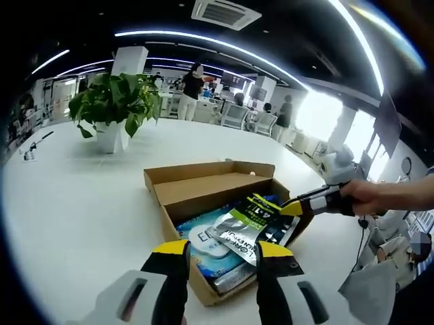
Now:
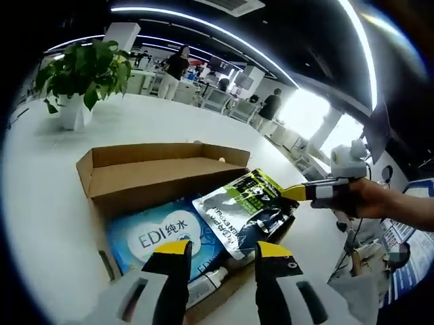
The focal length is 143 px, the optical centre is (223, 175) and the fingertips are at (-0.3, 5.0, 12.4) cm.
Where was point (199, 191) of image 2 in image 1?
[239, 200]
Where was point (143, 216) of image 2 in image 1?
[200, 219]
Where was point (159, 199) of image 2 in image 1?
[210, 206]
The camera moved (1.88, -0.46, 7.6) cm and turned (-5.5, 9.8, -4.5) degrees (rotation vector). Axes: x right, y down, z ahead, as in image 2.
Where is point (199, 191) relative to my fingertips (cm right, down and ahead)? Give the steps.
Same point in image 1: (239, 200)
Lens distortion: too large to triangulate
Depth ≈ 24.4 cm
Right of the camera ≈ -4.3 cm
Down from the camera ≈ 2.8 cm
From the fingertips = (right, down, depth) - fingertips = (-4.3, 2.8, 24.4) - (-0.3, 5.0, 12.4) = (-4.0, -2.2, 12.0) cm
Between the fingers? no
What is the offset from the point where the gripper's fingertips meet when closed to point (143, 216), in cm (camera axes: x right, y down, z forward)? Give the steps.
Same point in image 1: (200, 219)
Lens distortion: too large to triangulate
Depth ≈ 17.2 cm
Right of the camera ≈ -11.2 cm
Down from the camera ≈ 5.7 cm
From the fingertips = (right, down, depth) - fingertips = (-11.2, 5.7, 17.2) - (-0.3, 5.0, 12.4) = (-10.9, 0.7, 4.8) cm
Between the fingers? no
